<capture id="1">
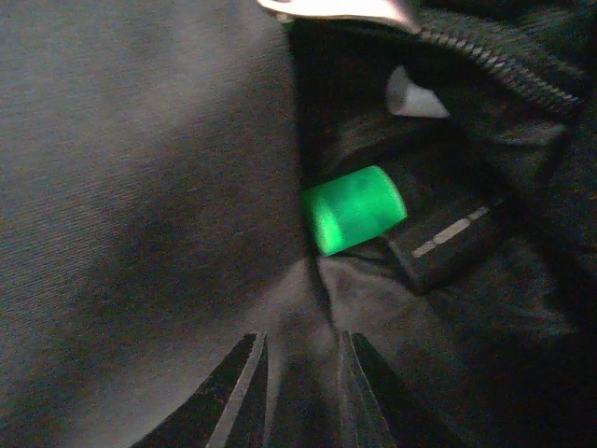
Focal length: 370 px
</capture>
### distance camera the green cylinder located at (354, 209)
14.1 centimetres

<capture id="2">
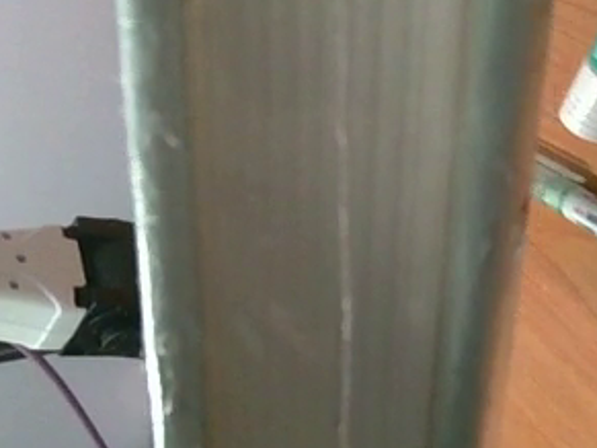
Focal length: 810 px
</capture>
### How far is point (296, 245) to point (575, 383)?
25.4 centimetres

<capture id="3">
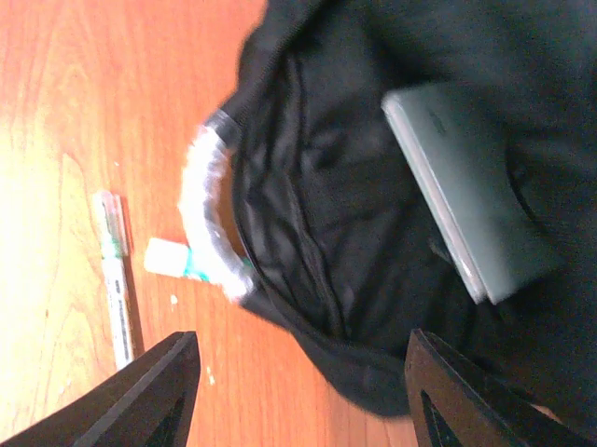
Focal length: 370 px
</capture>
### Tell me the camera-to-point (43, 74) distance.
22.9 centimetres

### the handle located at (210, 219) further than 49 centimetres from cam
no

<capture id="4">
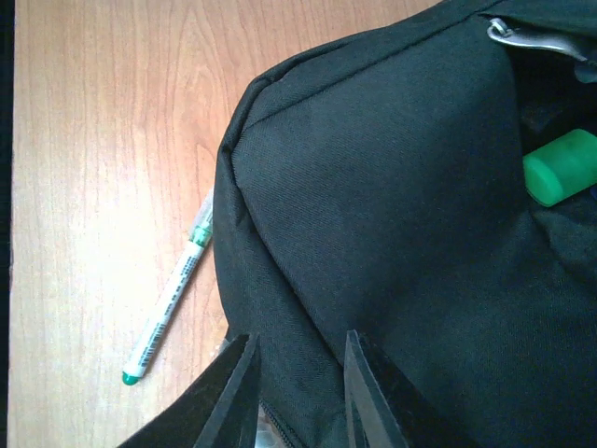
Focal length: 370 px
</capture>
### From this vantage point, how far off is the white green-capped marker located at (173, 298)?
22.6 centimetres

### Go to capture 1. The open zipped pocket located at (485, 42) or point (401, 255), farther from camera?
point (401, 255)

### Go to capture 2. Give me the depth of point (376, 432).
6.0 centimetres

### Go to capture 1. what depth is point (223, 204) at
11.2 centimetres

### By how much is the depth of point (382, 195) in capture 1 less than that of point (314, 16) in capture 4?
13.1 centimetres

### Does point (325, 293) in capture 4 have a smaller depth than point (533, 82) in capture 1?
no

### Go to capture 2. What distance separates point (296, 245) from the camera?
5.6 centimetres

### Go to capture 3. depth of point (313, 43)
21.0 centimetres

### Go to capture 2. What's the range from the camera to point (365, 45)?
5.2 centimetres

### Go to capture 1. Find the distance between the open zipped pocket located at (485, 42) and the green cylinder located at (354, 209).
8.0 centimetres

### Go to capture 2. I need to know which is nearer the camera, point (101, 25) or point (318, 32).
point (318, 32)

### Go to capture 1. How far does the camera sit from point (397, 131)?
15.6 centimetres

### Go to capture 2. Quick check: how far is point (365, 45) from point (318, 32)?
0.3 centimetres

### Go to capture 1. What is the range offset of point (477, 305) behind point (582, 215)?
8.0 centimetres

